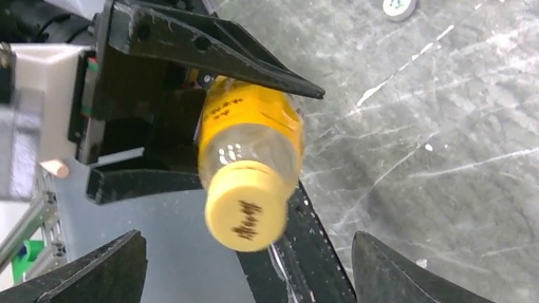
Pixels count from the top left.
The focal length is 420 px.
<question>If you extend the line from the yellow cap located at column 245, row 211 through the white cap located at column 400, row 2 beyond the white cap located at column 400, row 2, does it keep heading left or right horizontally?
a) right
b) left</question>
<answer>a</answer>
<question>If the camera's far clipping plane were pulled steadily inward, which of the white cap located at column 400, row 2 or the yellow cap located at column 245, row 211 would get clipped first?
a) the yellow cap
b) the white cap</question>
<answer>b</answer>
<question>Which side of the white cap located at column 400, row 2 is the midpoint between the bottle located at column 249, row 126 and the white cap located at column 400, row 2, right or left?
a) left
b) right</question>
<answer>a</answer>
